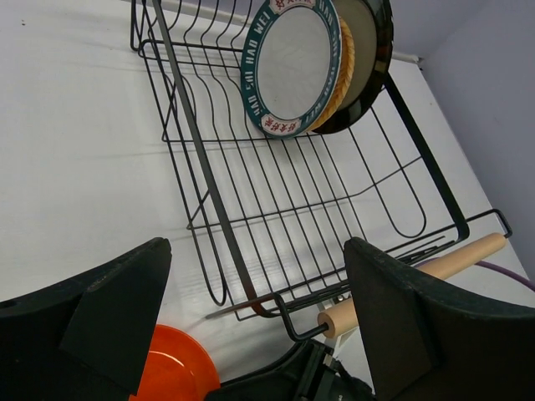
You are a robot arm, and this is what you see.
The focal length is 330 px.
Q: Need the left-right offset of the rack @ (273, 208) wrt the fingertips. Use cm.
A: Looks like 1.2 centimeters to the right.
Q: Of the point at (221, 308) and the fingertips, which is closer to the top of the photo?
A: The fingertips are nearer the top of the photo than the point at (221, 308).
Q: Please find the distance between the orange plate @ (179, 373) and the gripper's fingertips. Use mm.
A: 251 millimeters from the fingertips.
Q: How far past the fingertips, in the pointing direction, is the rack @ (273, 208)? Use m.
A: The rack @ (273, 208): 0.206 meters.
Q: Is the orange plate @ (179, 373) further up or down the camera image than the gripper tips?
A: In the camera image, the orange plate @ (179, 373) appears further down.
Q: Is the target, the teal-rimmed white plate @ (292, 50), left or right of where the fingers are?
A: Hmm, right.
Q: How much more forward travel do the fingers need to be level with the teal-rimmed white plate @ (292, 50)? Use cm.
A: 36.1 centimeters in the pointing direction.
